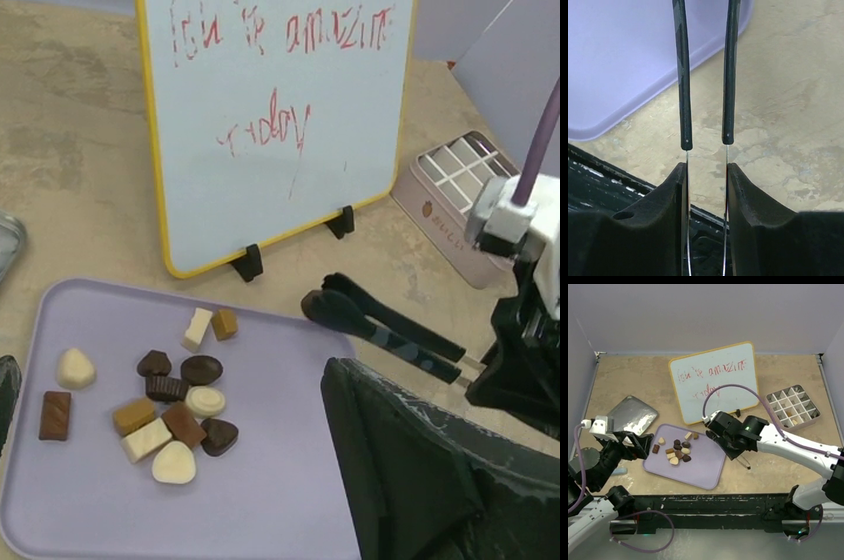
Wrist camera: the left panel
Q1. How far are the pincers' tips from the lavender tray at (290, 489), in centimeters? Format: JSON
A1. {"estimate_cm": 32.0}

